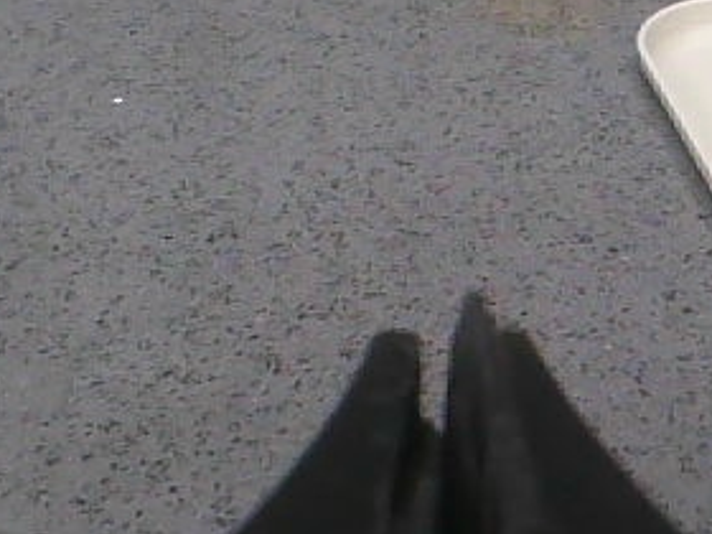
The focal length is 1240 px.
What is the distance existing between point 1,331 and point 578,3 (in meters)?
0.257

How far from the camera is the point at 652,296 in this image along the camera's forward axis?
1.125 ft

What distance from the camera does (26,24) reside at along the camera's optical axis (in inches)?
20.35

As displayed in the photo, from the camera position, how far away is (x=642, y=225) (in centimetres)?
36.9

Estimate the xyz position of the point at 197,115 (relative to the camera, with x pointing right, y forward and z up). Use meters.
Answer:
(-0.056, 0.446, 0.054)

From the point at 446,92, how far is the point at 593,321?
134mm

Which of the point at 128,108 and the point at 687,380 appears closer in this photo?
the point at 687,380

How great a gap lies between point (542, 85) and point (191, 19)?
6.08 inches

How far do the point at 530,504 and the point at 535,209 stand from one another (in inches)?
11.87

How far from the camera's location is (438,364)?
0.330 metres

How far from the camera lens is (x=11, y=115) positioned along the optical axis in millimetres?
459

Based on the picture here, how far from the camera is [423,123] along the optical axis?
426 millimetres

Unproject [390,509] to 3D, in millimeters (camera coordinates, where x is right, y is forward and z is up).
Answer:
(2, 84, -16)

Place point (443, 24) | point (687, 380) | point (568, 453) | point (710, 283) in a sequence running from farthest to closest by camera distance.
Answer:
point (443, 24) → point (710, 283) → point (687, 380) → point (568, 453)

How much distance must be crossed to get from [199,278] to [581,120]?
0.141m

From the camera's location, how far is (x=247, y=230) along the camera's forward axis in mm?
387

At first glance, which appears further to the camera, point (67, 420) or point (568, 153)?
point (568, 153)

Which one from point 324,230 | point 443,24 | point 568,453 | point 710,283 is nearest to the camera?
point 568,453

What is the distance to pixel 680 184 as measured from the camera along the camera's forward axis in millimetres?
383

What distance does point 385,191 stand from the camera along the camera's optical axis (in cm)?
39.5

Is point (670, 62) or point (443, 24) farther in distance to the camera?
point (443, 24)

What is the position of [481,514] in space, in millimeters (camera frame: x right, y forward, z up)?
(9, 92, -18)
